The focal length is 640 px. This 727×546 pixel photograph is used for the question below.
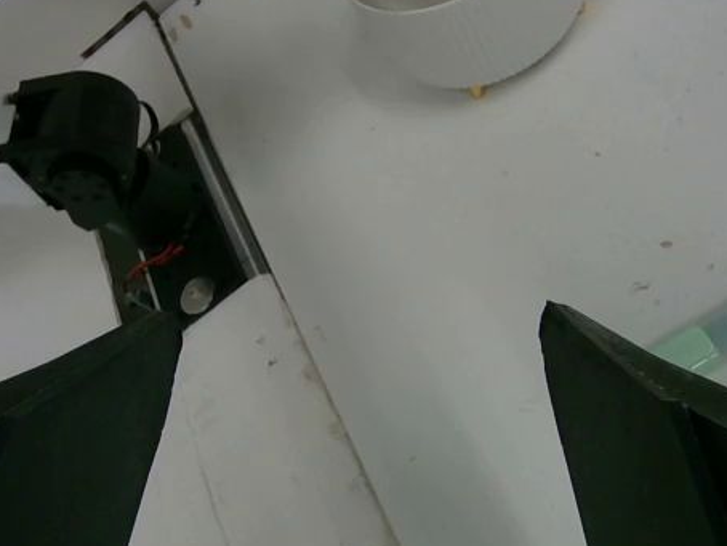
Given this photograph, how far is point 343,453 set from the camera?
371mm

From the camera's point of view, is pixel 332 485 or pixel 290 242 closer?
pixel 332 485

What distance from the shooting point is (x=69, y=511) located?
101 mm

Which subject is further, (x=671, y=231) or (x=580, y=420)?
(x=671, y=231)

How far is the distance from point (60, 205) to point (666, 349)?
382 mm

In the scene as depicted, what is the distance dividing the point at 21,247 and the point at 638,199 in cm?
54.8

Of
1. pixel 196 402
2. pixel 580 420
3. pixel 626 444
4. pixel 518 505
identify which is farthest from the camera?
pixel 196 402

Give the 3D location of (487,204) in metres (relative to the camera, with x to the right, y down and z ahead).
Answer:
(0.077, -0.043, 0.389)

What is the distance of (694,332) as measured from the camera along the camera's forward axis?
29.6cm

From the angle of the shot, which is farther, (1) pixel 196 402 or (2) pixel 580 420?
(1) pixel 196 402

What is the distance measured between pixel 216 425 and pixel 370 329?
12.1 centimetres

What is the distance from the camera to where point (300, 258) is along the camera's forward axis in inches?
17.42

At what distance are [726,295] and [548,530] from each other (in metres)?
0.144

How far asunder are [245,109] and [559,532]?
1.306ft

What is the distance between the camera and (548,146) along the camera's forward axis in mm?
384

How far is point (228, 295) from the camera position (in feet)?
1.503

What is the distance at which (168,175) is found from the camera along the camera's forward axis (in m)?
0.468

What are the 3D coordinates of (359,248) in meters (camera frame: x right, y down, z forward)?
(-0.003, -0.016, 0.422)

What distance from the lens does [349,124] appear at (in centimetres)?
47.0

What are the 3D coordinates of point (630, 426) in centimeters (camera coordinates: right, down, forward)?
(4.1, 2.4, 9.8)

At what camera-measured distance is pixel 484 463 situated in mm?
332

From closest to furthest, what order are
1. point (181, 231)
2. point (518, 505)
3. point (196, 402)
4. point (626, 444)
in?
point (626, 444) → point (518, 505) → point (196, 402) → point (181, 231)

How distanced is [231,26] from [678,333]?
1.571 feet
